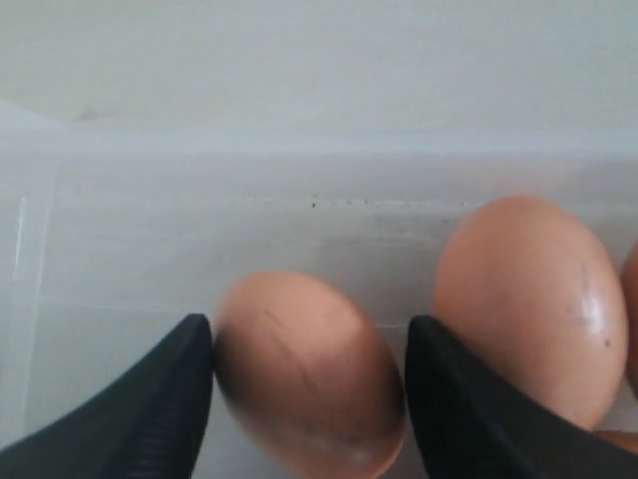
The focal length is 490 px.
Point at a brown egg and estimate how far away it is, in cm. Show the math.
Location: (309, 376)
Edges: (218, 379), (398, 372)
Size in the image = sqrt((398 - 218)^2 + (379 - 372)^2) = 180 px
Actual size: about 4.1 cm
Depth = focal length * actual size / size in the image = 490 * 4.1 / 180 = 11.2 cm
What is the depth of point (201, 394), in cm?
10.2
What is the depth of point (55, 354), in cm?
18.7
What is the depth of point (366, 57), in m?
0.18
